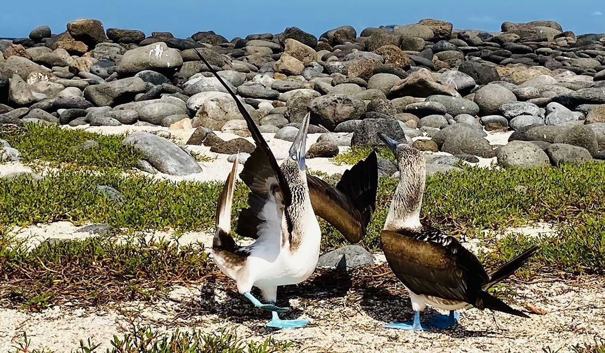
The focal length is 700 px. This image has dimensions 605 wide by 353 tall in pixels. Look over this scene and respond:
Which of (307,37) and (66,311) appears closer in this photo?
(66,311)

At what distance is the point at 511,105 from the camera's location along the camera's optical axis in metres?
15.3

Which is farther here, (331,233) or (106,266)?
(331,233)

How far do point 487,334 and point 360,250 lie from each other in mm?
1540

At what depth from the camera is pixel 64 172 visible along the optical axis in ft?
26.9

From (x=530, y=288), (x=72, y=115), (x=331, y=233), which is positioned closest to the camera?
(x=530, y=288)

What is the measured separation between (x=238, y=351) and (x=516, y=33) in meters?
34.2

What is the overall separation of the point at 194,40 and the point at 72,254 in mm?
28664

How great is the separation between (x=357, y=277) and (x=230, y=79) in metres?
16.1

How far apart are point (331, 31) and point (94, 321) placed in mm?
28927

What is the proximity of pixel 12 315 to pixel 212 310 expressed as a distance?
1.18 metres

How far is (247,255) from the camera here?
4.01 meters

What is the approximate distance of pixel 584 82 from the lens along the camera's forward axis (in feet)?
66.0

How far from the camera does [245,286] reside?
3955mm

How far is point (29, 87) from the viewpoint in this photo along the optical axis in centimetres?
1711

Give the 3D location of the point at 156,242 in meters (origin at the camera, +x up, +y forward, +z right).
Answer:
(-0.53, 5.56, -1.17)

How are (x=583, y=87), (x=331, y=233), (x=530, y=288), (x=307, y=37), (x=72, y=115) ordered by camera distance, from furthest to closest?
(x=307, y=37) > (x=583, y=87) > (x=72, y=115) > (x=331, y=233) > (x=530, y=288)

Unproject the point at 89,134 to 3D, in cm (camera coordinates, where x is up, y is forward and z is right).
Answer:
(63, 1048, -320)

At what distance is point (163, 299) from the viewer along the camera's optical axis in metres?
4.49

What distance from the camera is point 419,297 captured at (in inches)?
156

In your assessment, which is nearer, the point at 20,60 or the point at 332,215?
the point at 332,215

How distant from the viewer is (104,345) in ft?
12.3

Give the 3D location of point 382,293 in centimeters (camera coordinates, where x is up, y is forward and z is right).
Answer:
(-79, 470, 54)
